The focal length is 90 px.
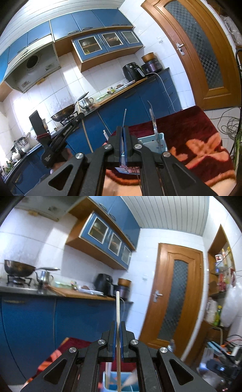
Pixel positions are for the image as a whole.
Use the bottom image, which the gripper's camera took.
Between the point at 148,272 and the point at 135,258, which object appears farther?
the point at 135,258

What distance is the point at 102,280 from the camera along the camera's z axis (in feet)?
3.789

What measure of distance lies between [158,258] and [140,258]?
341 millimetres

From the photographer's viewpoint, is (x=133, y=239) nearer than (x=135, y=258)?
Yes

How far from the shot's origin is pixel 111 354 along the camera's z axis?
7.0 cm

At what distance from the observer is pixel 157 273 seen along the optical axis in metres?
1.306

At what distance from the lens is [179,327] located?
1.158 meters

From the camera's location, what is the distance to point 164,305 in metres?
1.260

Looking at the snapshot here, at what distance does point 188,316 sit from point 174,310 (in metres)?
0.265

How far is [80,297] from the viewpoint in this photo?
60.5cm

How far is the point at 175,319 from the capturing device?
1197mm

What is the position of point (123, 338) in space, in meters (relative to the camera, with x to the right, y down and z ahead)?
(0.004, 0.038, 0.086)

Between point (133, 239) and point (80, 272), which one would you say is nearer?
point (80, 272)

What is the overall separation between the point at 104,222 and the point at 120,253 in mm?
556

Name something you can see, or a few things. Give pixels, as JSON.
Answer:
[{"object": "wok", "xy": [18, 268]}, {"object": "blue kitchen counter", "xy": [45, 292]}, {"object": "wooden chopstick", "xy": [117, 316]}]

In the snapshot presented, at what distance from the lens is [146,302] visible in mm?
1471

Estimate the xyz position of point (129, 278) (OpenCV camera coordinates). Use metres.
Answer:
(0.190, -0.365, 1.624)

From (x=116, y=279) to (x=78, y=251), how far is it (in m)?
0.909
